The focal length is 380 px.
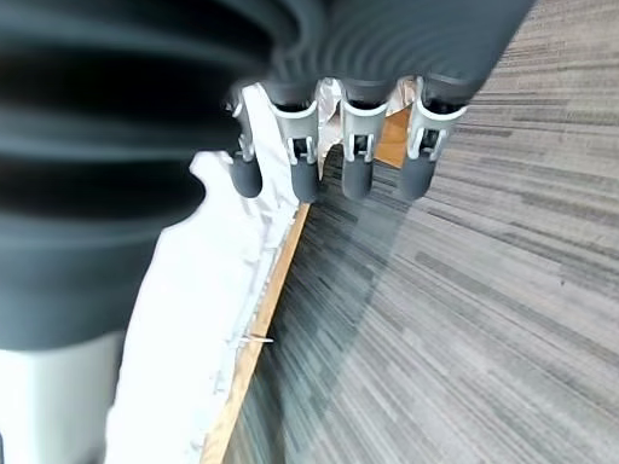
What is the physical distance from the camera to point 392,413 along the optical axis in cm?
90.2

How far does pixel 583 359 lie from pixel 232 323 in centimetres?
64.0

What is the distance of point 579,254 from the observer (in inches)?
24.24

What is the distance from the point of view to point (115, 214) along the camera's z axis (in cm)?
6.9

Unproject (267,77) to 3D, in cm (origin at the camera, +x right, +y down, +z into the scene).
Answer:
(-0.8, -3.0, 7.6)

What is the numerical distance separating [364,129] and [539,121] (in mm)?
720

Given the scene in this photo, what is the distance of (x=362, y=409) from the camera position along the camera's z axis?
39.12 inches

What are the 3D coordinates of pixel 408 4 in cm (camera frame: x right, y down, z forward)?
(1.7, -3.8, 6.6)

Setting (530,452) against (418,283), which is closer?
(530,452)

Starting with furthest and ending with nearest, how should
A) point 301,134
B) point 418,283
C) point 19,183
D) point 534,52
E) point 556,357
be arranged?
point 418,283, point 534,52, point 556,357, point 301,134, point 19,183

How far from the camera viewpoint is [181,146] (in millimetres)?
68

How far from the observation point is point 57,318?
8.1cm

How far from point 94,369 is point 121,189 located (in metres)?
0.07

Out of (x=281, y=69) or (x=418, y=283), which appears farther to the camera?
(x=418, y=283)

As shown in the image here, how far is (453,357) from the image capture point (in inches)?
31.02

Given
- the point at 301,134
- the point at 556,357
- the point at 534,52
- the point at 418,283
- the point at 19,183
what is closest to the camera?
the point at 19,183

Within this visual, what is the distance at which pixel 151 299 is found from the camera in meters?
0.75

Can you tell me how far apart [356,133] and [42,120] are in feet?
0.37

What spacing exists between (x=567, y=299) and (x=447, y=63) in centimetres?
68.7

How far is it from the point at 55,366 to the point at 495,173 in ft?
2.73

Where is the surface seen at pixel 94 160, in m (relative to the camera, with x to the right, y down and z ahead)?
(-0.035, -0.012, 0.063)

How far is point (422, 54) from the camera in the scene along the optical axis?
0.08 metres

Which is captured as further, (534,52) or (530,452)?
(534,52)
